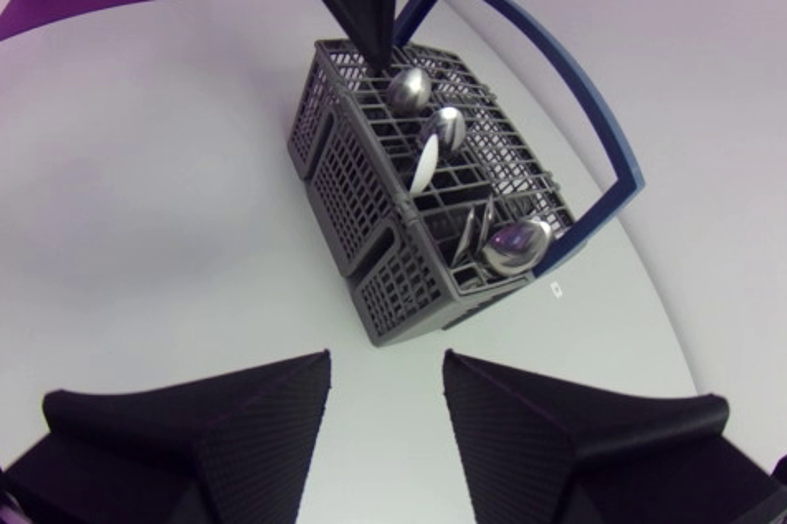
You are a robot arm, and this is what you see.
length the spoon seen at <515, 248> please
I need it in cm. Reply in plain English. The true length of the spoon seen at <515, 248>, not its pixel size, is 3.8 cm.
